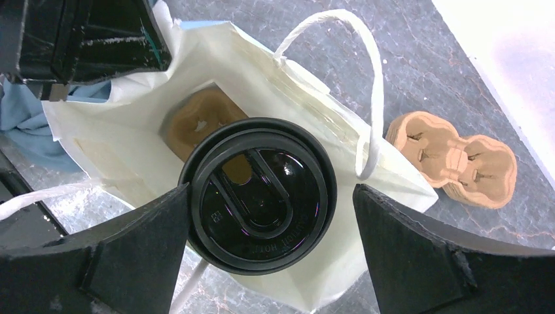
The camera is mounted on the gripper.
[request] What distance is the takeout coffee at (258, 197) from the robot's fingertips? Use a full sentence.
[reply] Right now, the takeout coffee at (258, 197) is 9 mm from the gripper tips.
